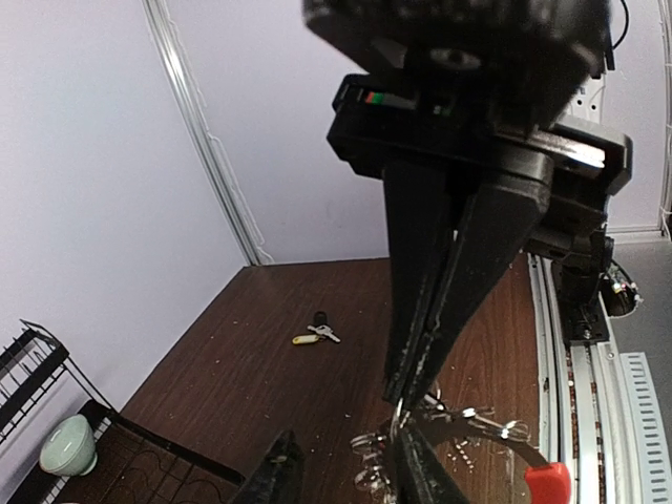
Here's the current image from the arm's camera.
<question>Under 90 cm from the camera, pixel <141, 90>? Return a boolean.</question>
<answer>true</answer>
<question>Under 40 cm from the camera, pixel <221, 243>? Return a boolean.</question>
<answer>false</answer>
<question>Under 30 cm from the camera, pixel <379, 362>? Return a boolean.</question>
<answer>false</answer>
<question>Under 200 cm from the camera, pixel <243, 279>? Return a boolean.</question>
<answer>true</answer>
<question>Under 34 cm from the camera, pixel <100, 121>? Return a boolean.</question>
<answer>false</answer>
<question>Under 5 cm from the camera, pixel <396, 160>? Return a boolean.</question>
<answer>false</answer>
